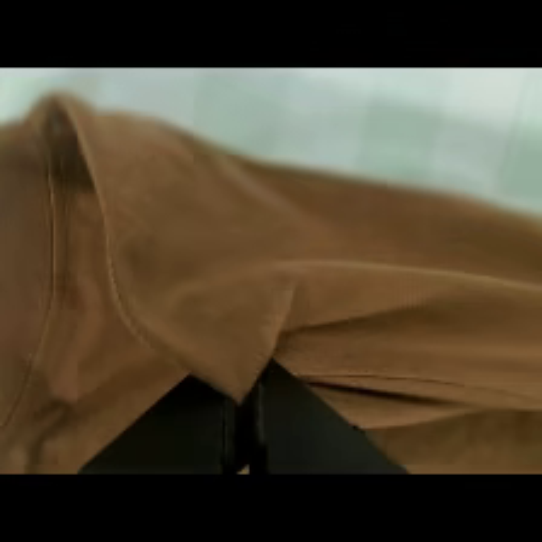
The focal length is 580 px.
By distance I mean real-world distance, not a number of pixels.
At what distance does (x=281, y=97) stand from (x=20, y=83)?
0.104 meters

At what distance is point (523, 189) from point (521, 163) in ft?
0.044

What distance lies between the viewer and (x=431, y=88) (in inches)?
10.37

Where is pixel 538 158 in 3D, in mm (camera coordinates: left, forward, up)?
(-142, 288, 61)

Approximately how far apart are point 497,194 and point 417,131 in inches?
2.19

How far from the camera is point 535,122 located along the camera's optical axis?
0.926 feet

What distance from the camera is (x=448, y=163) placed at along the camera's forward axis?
276 mm

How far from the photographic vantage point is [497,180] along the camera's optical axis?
285mm

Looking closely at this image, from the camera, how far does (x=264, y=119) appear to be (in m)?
0.248

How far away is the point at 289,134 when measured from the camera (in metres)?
0.252

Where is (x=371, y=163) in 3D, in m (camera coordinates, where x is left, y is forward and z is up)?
(-0.054, 0.266, 0.054)

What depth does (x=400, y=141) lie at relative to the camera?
0.267 metres

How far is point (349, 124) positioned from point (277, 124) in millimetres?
34

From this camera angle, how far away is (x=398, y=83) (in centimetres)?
25.9

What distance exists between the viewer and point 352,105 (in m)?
0.256

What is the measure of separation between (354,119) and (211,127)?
2.54 inches

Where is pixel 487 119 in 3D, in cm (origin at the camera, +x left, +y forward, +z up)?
(-11.1, 27.5, 7.6)

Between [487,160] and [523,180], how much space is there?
2.4 centimetres
